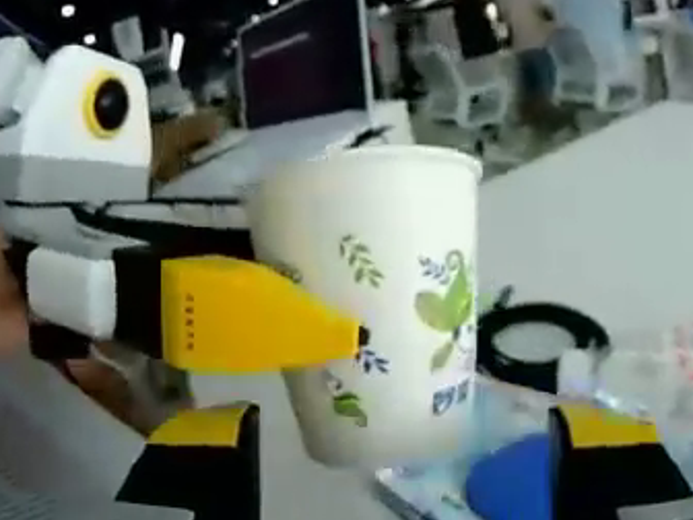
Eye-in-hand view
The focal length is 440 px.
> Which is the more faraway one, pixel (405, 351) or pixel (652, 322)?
Seen from the camera, of pixel (405, 351) and pixel (652, 322) the further one is pixel (652, 322).
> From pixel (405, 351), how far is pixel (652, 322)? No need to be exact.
The direct distance between pixel (405, 351) and pixel (652, 322) works out to 29 cm.
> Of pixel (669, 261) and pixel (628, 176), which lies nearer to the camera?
Between pixel (669, 261) and pixel (628, 176), the one closer to the camera is pixel (669, 261).
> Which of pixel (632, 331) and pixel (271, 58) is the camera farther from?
Comparing pixel (271, 58) and pixel (632, 331), the more distant object is pixel (271, 58).
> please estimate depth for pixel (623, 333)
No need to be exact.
The distance between the lens and pixel (623, 333) is 29 cm.
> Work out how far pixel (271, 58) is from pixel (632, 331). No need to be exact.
Pixel (271, 58) and pixel (632, 331) are 73 cm apart.
